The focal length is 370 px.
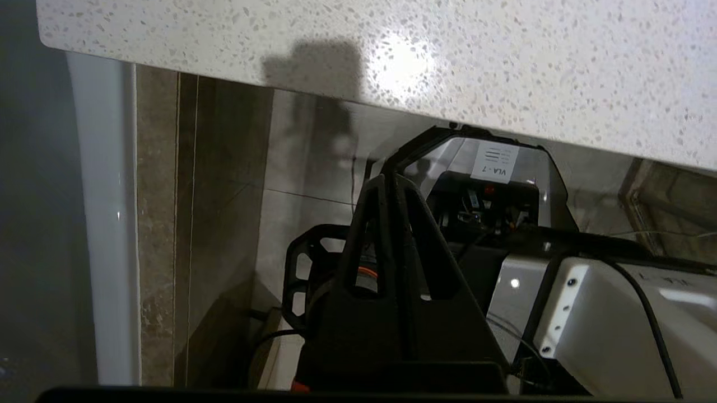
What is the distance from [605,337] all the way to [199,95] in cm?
63.8

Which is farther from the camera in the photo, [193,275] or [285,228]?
[285,228]

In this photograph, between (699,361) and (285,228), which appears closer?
(699,361)

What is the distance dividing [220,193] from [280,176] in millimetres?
447

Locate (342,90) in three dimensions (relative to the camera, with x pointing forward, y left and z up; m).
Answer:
(0.271, 0.013, 0.084)

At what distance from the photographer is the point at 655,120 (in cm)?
27.9

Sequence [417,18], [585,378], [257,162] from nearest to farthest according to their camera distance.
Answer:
[417,18]
[585,378]
[257,162]

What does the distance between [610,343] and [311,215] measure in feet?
3.305

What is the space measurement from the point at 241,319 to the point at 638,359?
1.127 m

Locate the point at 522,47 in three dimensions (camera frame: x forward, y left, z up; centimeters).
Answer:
(26.1, -11.7, 11.2)

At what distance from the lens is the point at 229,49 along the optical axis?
0.262 meters

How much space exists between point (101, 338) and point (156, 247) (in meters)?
0.201

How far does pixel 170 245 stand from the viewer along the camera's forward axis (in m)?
0.596

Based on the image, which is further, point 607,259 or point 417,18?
point 607,259

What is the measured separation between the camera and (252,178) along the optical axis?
3.430 feet

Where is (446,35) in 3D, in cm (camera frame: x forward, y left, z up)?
(25.9, -6.2, 11.9)

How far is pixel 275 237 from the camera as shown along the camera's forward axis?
1301 mm

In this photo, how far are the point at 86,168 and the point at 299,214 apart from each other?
2.549ft

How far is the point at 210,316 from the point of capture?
861 mm

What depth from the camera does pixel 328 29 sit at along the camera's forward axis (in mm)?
258

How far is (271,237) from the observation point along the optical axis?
1.301 metres

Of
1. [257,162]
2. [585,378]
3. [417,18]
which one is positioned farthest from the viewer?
[257,162]

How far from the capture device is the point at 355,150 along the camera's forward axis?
1.197 m
